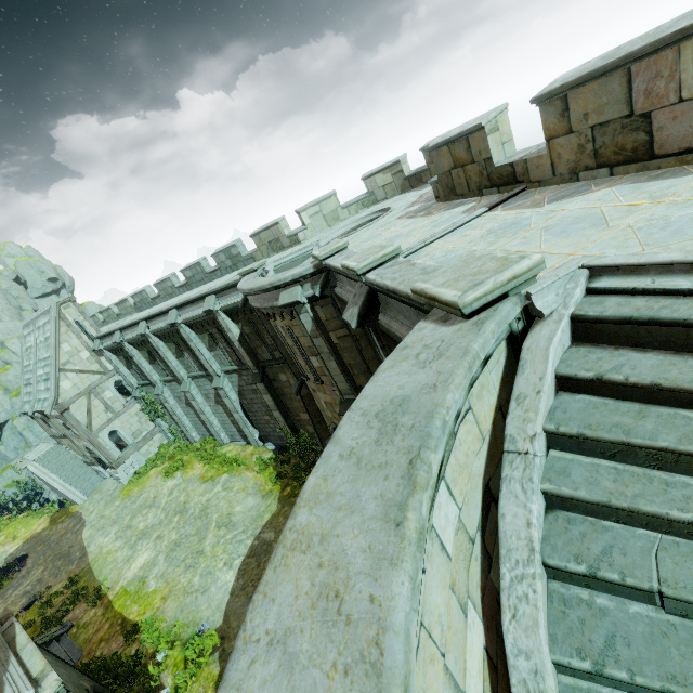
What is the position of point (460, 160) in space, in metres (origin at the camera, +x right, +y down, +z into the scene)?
(2.69, -4.37, 8.16)

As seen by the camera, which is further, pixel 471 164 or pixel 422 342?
pixel 471 164

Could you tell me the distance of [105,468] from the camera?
1091 inches

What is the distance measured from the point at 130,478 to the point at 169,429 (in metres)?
4.29

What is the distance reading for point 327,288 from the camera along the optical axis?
9.90 meters

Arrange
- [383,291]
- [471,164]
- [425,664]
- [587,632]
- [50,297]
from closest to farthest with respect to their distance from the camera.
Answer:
1. [425,664]
2. [587,632]
3. [383,291]
4. [471,164]
5. [50,297]

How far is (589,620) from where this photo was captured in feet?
7.88

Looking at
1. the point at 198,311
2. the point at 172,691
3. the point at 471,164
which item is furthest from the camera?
the point at 198,311

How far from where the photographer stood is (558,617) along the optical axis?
2.49 meters

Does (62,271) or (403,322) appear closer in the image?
(403,322)

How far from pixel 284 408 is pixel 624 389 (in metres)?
18.0

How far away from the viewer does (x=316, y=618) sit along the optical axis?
1526 millimetres

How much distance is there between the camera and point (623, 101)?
4.60 m

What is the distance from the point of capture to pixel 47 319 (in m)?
24.8

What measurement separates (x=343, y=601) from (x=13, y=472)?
46.6 m

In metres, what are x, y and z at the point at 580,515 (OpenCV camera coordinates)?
(1.84, 1.33, 2.72)

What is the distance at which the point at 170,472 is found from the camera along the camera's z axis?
2409 cm

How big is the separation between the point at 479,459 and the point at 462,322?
48.5 inches

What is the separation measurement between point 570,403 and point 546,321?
759mm

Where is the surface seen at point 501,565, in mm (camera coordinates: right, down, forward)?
(1183, 1670, 2639)

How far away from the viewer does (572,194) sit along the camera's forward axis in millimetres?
5352

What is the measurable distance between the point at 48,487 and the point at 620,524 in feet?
129
